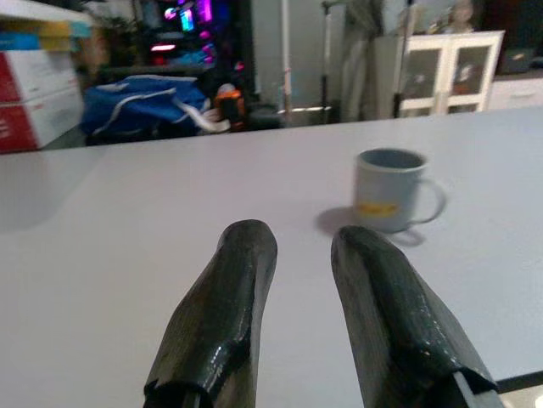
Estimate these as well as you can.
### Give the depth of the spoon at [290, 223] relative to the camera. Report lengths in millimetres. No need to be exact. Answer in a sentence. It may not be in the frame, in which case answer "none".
none

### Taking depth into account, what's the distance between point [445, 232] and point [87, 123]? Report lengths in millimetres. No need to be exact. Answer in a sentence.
Point [87, 123] lies at a distance from point [445, 232] of about 861 mm.

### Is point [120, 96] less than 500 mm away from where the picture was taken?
No.

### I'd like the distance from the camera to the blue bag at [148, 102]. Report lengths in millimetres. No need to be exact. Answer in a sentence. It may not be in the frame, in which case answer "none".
The depth of the blue bag at [148, 102] is 844 mm.

